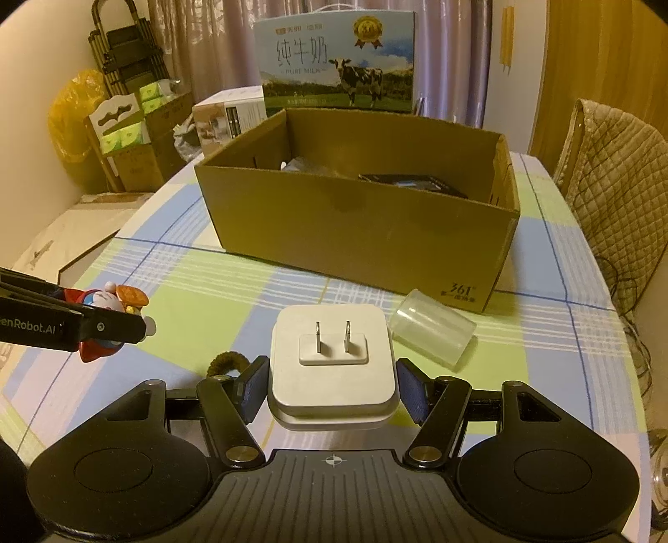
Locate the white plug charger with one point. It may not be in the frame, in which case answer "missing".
(332, 368)
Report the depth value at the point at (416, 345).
277 mm
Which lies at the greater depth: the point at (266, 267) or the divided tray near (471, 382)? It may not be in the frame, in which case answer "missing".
missing
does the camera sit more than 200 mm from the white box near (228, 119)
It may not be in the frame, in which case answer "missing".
Yes
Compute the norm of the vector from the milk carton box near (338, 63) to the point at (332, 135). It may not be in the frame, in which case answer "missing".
136 mm
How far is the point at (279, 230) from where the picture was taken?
327 mm
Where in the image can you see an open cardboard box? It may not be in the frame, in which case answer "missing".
(359, 234)
